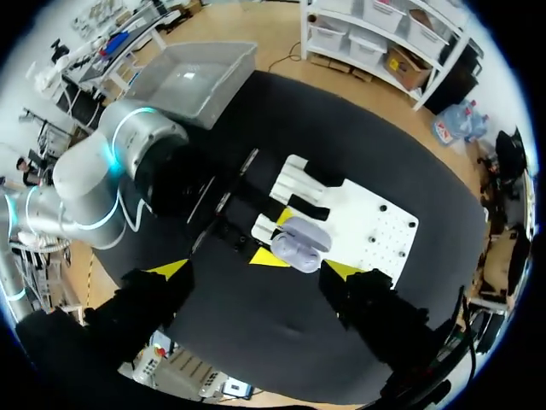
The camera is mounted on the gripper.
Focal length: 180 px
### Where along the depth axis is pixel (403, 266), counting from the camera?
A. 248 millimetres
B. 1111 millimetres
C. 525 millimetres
A.

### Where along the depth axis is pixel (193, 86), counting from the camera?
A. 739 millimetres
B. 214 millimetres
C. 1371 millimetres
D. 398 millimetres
D.

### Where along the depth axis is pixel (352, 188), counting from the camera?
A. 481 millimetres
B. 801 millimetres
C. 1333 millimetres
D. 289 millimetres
D.

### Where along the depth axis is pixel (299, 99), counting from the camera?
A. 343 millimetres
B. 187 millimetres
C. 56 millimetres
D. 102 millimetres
A.

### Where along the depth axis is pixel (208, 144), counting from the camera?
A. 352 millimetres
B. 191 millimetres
A.

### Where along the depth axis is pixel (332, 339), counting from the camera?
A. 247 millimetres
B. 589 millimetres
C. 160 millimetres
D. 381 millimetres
A.

